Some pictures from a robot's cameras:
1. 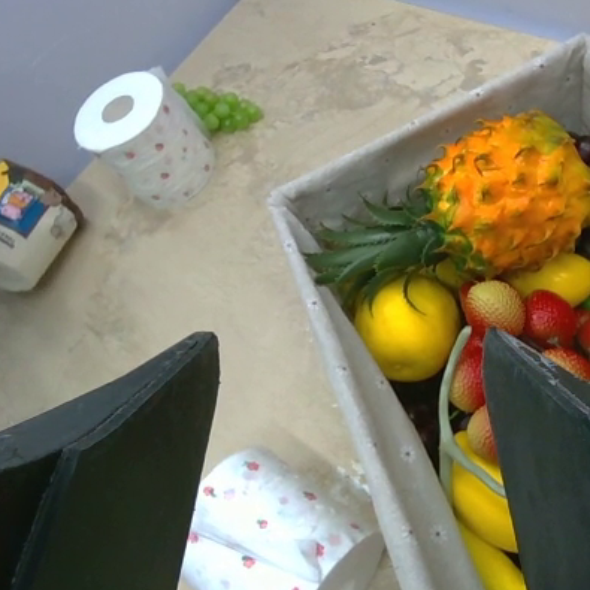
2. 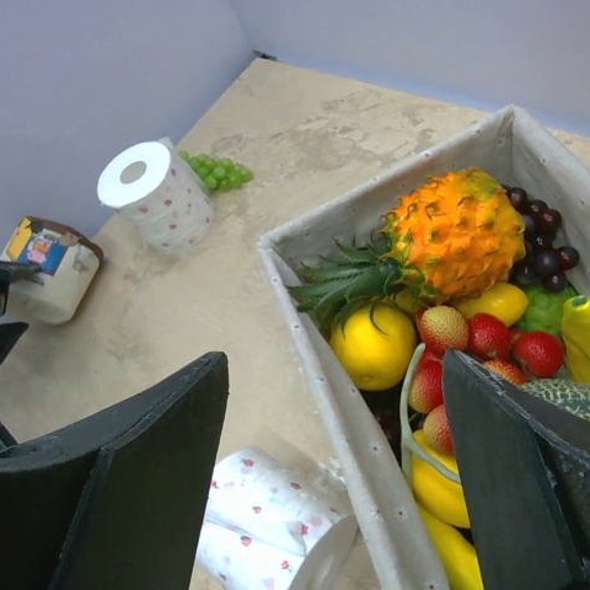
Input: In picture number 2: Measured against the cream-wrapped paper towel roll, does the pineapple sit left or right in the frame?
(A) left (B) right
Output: (B)
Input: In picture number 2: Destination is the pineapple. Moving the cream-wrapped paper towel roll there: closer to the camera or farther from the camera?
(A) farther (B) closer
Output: (B)
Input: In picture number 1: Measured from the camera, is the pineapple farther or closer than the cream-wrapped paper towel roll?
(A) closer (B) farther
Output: (A)
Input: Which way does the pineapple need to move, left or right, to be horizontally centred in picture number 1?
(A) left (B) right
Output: (A)
